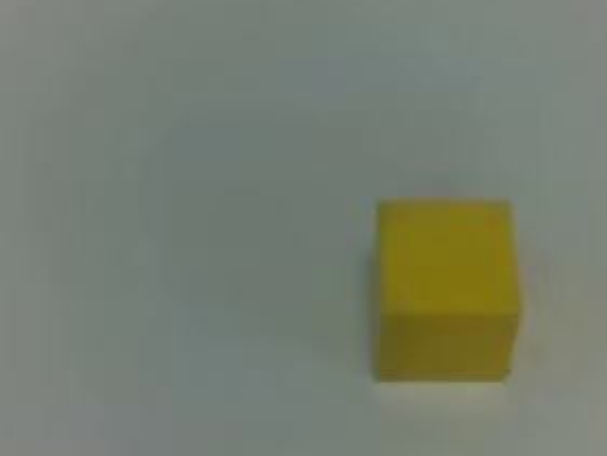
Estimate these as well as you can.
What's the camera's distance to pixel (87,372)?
approximately 39.3 cm
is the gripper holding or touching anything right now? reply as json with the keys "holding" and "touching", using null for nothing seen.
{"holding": null, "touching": null}
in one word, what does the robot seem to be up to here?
picking
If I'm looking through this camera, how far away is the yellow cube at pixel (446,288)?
approximately 36.2 cm
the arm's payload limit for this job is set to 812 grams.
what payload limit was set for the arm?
the payload limit is 812 grams.
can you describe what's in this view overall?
a plain yellow block sits toward the right side of a smooth, pale grey surface. the rest of the surface looks empty, and the picture is a bit blurry. no gripper fingers are visible.
